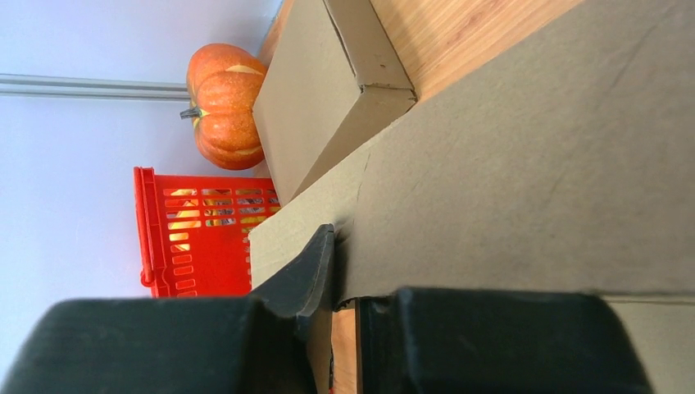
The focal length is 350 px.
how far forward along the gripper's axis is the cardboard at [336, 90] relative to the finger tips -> 0.222 m
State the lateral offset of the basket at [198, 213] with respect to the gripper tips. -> left by 0.201 m
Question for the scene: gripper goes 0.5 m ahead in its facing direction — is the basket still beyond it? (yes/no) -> no
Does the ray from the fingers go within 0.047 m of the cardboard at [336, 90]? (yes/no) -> no
